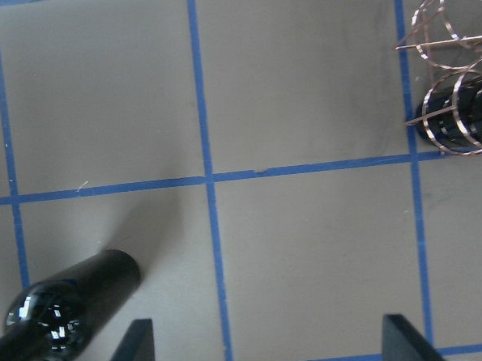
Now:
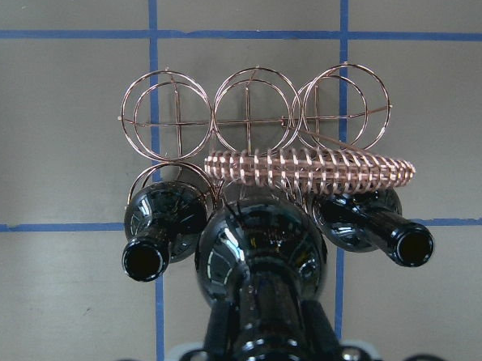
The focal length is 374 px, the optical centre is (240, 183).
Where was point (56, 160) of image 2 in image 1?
[301, 96]
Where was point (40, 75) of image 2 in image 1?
[281, 9]
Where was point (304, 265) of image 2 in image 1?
out of view
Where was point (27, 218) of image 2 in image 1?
[275, 161]
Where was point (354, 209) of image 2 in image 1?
out of view
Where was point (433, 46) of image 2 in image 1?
out of view
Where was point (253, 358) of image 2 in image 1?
moved
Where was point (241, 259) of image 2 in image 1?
out of view
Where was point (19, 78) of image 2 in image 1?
[259, 15]
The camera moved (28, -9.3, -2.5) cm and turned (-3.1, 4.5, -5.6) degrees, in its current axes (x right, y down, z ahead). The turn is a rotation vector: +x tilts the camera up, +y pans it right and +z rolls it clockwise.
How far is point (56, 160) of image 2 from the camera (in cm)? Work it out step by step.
In image 1: (301, 96)
Lens distortion: small
With the camera's turn undone = (301, 96) rotated by (3.1, -4.5, 5.6) degrees = (281, 80)
Shift in x = 281 - 56 = 225 px
Pixels from centre = 281 - 240 = 41 px
Depth = (focal length · move right - pixels from centre · move ahead) / shift = (374 · 28 - 41 · (-2.5)) / 225 = (10472 - (-102.5)) / 225 = 10574.5 / 225 = 47.0 cm
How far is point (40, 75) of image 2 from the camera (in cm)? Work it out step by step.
In image 1: (281, 9)
Lens distortion: small
With the camera's turn undone = (281, 9) rotated by (3.1, -4.5, 5.6) degrees = (270, -11)
Shift in x = 270 - 40 = 230 px
Pixels from centre = 270 - 240 = 30 px
Depth = (focal length · move right - pixels from centre · move ahead) / shift = (374 · 28 - 30 · (-2.5)) / 230 = (10472 - (-75)) / 230 = 10547 / 230 = 45.9 cm
